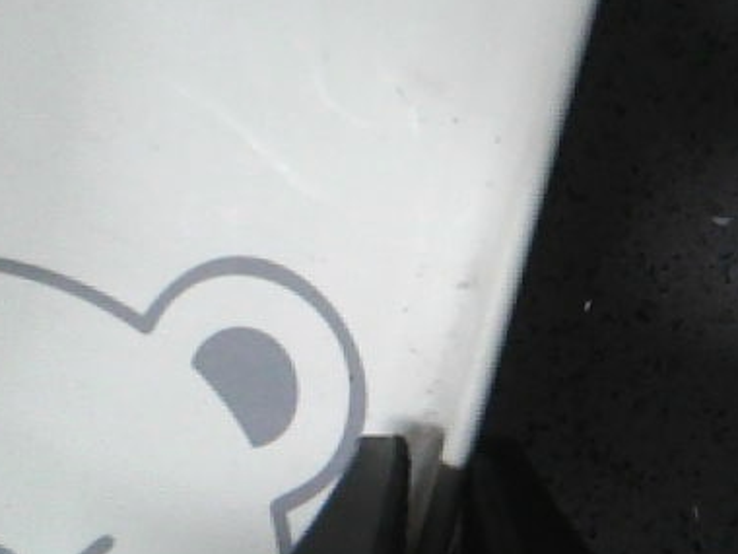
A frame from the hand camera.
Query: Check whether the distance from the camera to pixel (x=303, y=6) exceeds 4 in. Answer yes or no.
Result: Yes.
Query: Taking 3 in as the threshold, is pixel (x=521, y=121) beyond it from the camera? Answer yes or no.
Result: Yes.
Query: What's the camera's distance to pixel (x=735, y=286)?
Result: 6.4 in.
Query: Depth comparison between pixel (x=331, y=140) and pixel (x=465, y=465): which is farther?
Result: Pixel (x=331, y=140).
